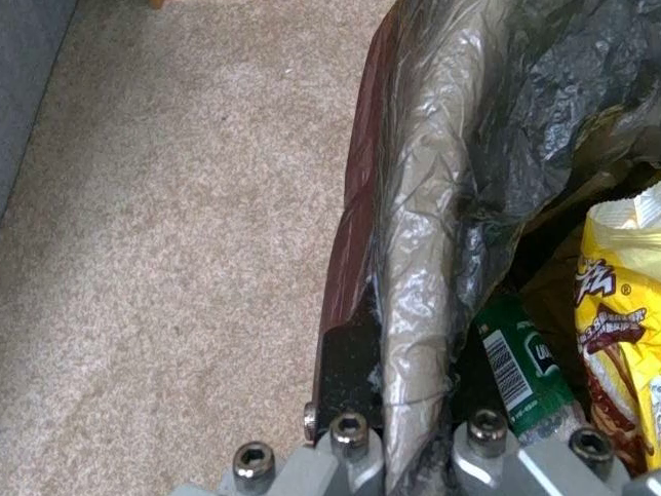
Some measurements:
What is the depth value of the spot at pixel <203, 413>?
Looks like 41.9 cm.
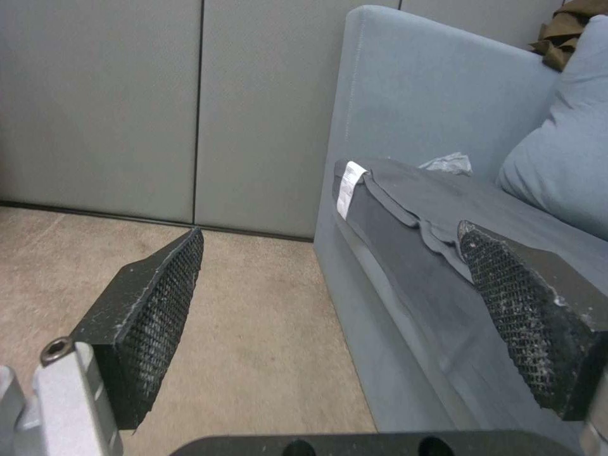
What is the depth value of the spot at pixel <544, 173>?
Looks like 62.8 cm.
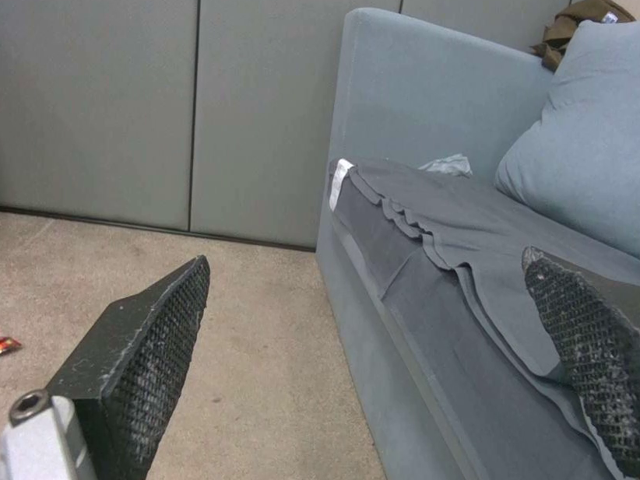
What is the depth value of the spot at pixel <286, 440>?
Looks like 60.7 cm.
